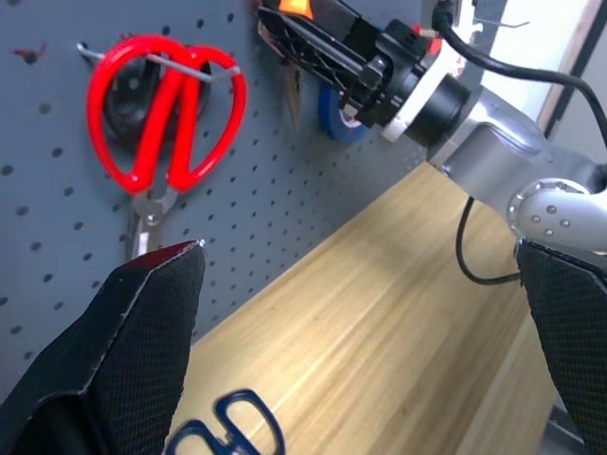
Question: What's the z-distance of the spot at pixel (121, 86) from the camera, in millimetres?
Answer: Approximately 231 mm.

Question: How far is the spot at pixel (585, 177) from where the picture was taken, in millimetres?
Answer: It's 265 mm away.

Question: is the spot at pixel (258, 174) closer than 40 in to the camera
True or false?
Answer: true

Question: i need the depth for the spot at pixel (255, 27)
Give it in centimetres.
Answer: About 30.2 cm.

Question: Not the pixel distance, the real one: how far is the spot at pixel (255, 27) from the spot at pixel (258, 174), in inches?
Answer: ~5.1 in

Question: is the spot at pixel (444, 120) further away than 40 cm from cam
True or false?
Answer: false

